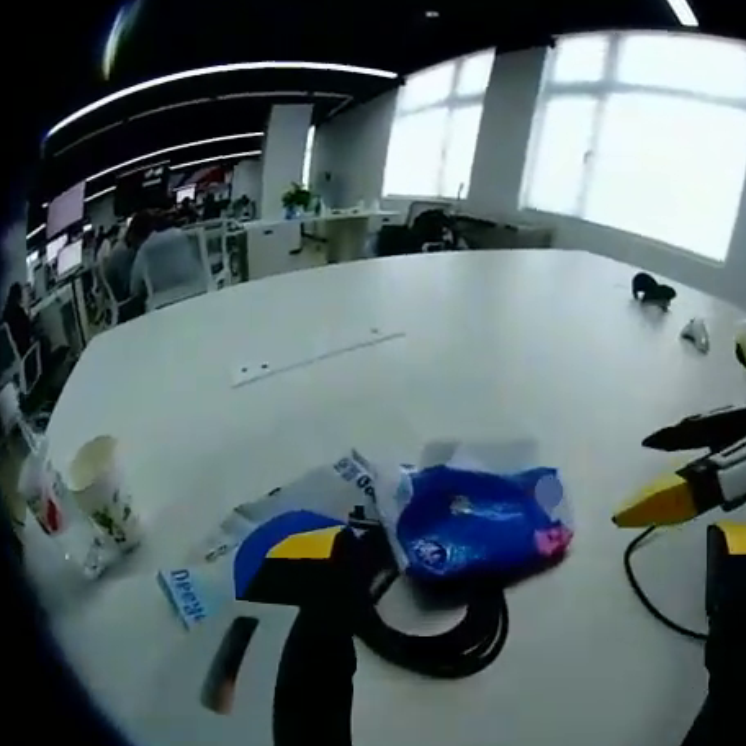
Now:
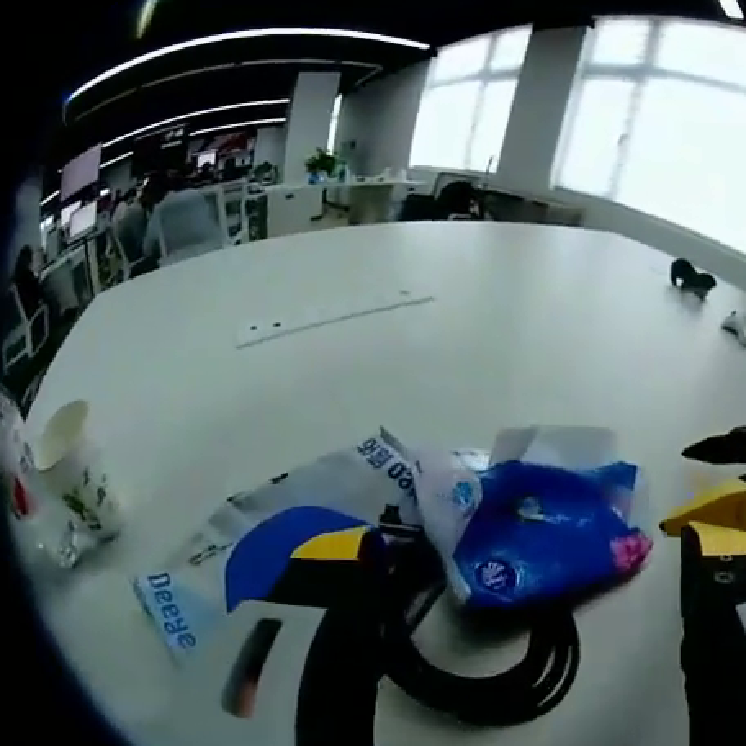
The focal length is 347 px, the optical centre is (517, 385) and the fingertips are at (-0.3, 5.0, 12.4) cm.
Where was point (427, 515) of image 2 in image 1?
[383, 511]
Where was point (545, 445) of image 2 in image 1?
[468, 454]
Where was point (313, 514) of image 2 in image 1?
[300, 517]
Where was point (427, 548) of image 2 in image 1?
[385, 536]
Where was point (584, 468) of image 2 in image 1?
[508, 473]
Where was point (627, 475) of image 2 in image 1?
[548, 477]
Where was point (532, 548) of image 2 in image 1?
[462, 535]
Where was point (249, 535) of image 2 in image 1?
[251, 536]
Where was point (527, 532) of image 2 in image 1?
[458, 522]
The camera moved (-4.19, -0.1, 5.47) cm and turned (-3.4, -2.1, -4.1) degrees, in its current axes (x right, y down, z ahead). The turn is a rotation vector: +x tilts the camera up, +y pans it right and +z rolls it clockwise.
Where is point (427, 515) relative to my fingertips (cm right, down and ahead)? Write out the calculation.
In image 1: (383, 511)
Lens distortion: too large to triangulate
Estimated depth ≈ 15.4 cm
Right of the camera ≈ -4.3 cm
Down from the camera ≈ 6.2 cm
From the fingertips = (right, down, depth) - fingertips = (-4.3, 6.2, 15.4) - (-0.3, 5.0, 12.4) = (-4.0, 1.2, 3.0) cm
Between the fingers? no
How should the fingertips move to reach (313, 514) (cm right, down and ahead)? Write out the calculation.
In image 1: (300, 517)
Lens distortion: too large to triangulate
Estimated depth ≈ 17.0 cm
Right of the camera ≈ -12.2 cm
Down from the camera ≈ 7.7 cm
From the fingertips = (right, down, depth) - fingertips = (-12.2, 7.7, 17.0) - (-0.3, 5.0, 12.4) = (-11.9, 2.7, 4.6) cm
Between the fingers? no
